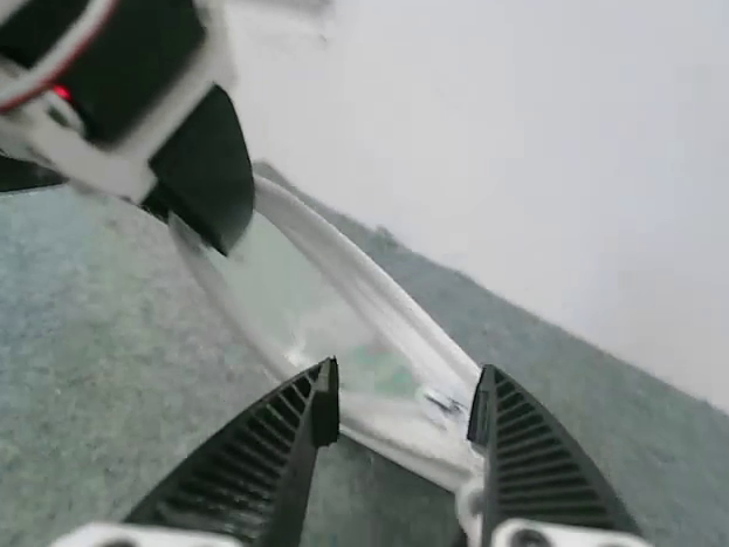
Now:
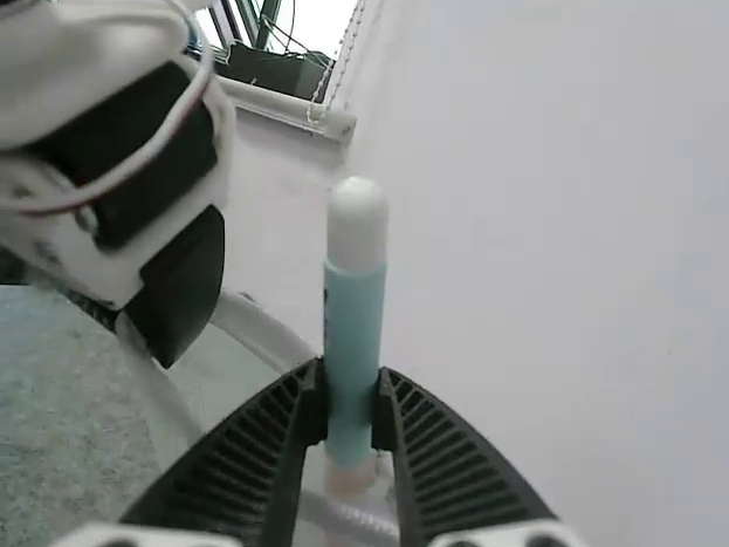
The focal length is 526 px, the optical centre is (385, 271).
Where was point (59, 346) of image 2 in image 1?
[106, 226]
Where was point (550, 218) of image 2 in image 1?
[560, 9]
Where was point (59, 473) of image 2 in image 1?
[134, 329]
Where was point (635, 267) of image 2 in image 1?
[654, 48]
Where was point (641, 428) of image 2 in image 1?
[664, 215]
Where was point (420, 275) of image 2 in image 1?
[433, 102]
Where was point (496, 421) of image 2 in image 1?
[523, 233]
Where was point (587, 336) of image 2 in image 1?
[607, 133]
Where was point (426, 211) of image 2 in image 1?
[429, 28]
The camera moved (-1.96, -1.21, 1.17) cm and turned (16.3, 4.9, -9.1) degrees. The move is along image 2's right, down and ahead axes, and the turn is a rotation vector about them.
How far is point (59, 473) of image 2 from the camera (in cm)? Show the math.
Match in image 1: (134, 329)
Lens distortion: small
With the camera's turn undone = (134, 329) rotated by (-16.3, -4.9, 9.1) degrees = (37, 445)
Shift in y = 445 - 473 = -28 px
Pixels from centre = 445 - 271 = 174 px
Depth = (focal length * move down - pixels from centre * move ahead) / shift = (526 * (-1.21) - 174 * 1.17) / (-28) = (-636.46 - 203.58) / (-28) = -840.04 / (-28) = 30.0 cm
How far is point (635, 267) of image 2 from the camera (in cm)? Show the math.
Match in image 1: (654, 48)
Lens distortion: small
With the camera's turn undone = (654, 48) rotated by (-16.3, -4.9, 9.1) degrees = (602, 250)
Shift in x = 602 - 635 = -33 px
Pixels from centre = 602 - 385 = 217 px
Depth = (focal length * move right - pixels from centre * move ahead) / shift = (526 * (-1.96) - 217 * 1.17) / (-33) = (-1030.96 - 253.89) / (-33) = -1284.85 / (-33) = 38.9 cm
